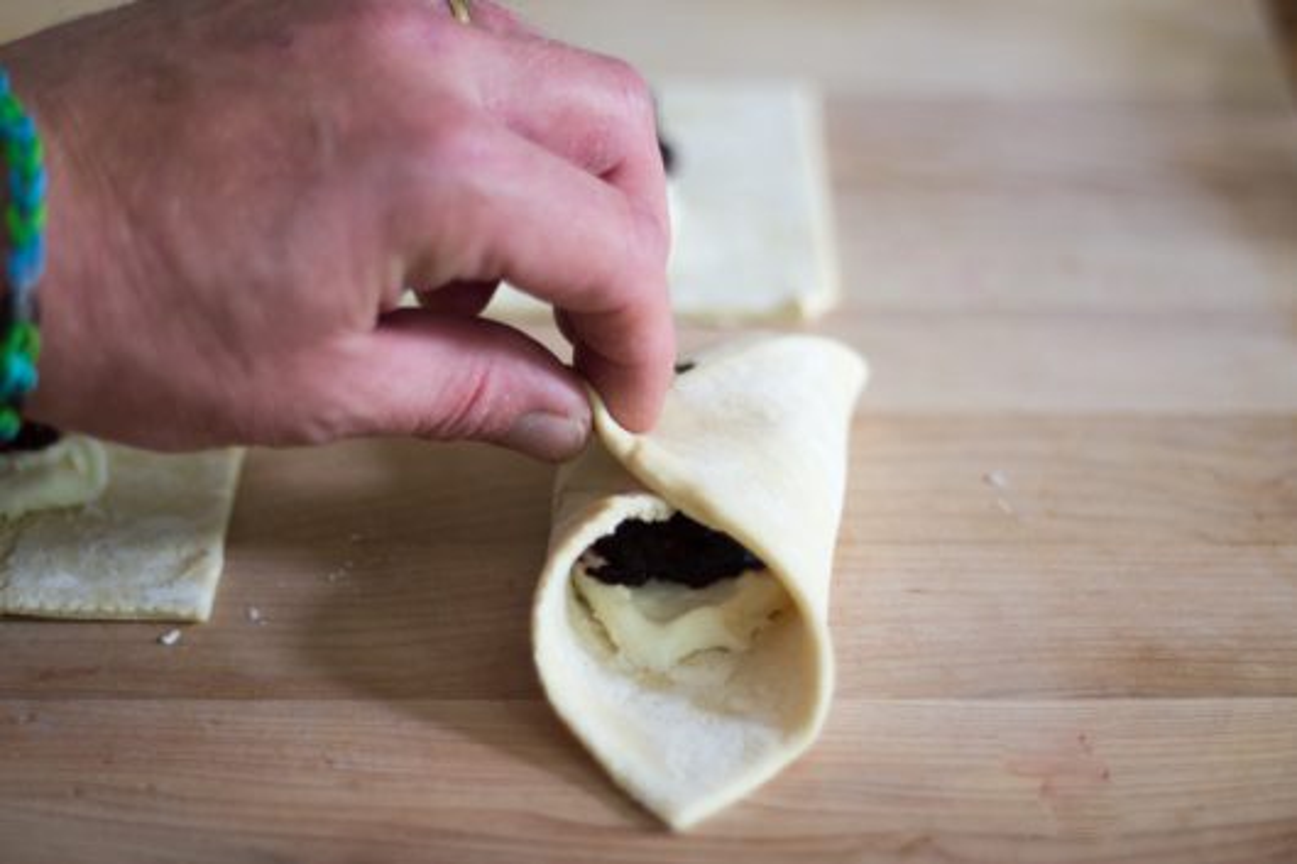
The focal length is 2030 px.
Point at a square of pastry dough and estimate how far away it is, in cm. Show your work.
Location: (740, 204)
Opposite edges: (701, 321), (784, 81)
Span in the image = √((784 − 701)² + (321 − 81)²) = 254 px
Physical span ≈ 7.0 cm
Depth = focal length × physical span ÷ span in the image = 2030 × 7.0 ÷ 254 = 55.9 cm
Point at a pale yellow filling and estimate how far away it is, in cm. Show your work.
Location: (681, 615)
Opposite edges: (595, 615), (789, 603)
Span in the image = √((789 − 595)² + (615 − 603)²) = 194 px
Physical span ≈ 4.3 cm
Depth = focal length × physical span ÷ span in the image = 2030 × 4.3 ÷ 194 = 45.0 cm
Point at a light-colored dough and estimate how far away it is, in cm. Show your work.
Location: (745, 493)
Opposite edges: (652, 806), (774, 336)
Span in the image = √((774 − 652)² + (806 − 336)²) = 486 px
Physical span ≈ 10.5 cm
Depth = focal length × physical span ÷ span in the image = 2030 × 10.5 ÷ 486 = 43.9 cm
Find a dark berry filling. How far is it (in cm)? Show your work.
Location: (669, 554)
Opposite edges: (590, 549), (759, 559)
Span in the image = √((759 − 590)² + (559 − 549)²) = 169 px
Physical span ≈ 3.7 cm
Depth = focal length × physical span ÷ span in the image = 2030 × 3.7 ÷ 169 = 44.4 cm
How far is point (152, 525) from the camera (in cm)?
47.4
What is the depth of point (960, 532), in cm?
48.1
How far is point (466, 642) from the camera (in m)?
0.455
